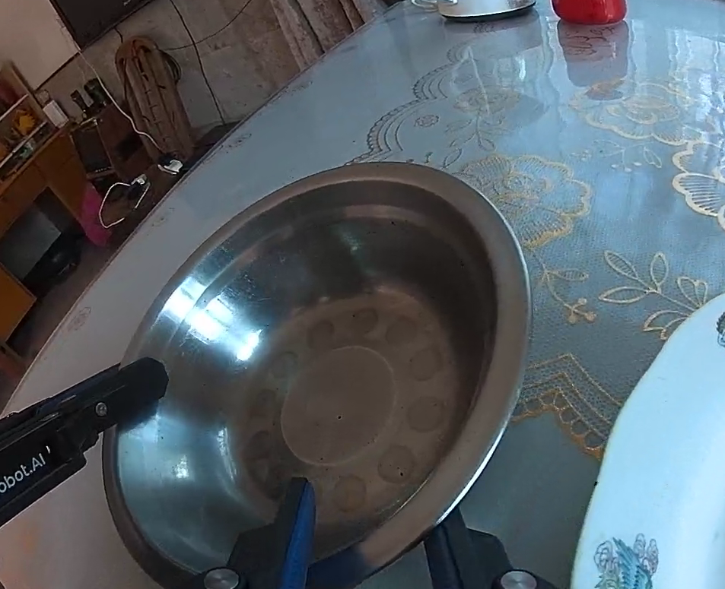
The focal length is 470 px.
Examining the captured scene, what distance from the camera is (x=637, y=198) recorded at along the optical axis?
225 mm

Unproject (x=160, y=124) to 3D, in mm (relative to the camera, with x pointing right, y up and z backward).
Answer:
(-808, 717, -1691)

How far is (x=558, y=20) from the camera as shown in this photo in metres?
0.46

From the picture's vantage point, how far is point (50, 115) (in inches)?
84.33

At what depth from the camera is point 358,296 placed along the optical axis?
0.20 m

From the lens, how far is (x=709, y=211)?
203 mm

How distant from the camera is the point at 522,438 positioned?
0.16m

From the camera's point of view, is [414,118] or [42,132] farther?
[42,132]

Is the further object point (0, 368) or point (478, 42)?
point (0, 368)

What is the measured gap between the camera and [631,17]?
0.43m

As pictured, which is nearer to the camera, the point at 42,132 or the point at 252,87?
the point at 252,87

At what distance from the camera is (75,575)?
0.18 m

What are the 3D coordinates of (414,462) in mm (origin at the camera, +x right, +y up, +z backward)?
(18, -55, -148)

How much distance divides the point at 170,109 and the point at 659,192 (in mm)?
1804

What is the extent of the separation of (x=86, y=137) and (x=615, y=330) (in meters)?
2.38

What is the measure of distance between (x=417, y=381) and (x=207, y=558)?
0.321ft

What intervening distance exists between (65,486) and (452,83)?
17.16 inches

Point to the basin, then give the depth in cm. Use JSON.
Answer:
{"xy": [331, 354], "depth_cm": 18.9}
